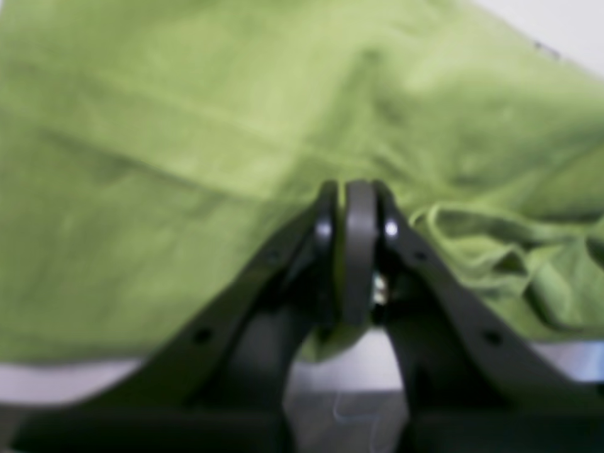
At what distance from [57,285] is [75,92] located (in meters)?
0.07

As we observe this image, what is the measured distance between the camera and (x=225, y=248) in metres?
0.16

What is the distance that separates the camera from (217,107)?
140 millimetres

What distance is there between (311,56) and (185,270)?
4.11 inches

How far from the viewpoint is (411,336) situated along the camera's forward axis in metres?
0.08

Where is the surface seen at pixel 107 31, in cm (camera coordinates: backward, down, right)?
(-12.5, -6.6, -6.5)

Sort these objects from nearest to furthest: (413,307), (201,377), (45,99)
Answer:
(201,377) → (413,307) → (45,99)

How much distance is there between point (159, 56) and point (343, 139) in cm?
7.6

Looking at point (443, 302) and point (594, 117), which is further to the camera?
point (594, 117)

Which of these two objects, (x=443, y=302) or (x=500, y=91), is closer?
(x=443, y=302)

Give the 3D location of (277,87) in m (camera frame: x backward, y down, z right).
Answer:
(-0.142, -0.056, -0.009)

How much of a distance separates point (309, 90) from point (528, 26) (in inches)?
4.71

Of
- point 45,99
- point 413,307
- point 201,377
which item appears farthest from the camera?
point 45,99

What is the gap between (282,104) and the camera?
144 millimetres

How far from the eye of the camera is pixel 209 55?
135 mm

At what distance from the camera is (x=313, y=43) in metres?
0.14

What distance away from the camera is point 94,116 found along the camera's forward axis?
132 millimetres

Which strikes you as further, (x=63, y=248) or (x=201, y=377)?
(x=63, y=248)

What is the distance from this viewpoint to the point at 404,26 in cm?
14.2

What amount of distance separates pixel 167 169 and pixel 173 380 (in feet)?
0.33

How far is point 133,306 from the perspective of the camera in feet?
0.51

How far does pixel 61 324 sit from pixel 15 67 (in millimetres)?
95

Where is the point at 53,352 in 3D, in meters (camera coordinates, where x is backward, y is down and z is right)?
(-0.153, 0.052, -0.100)
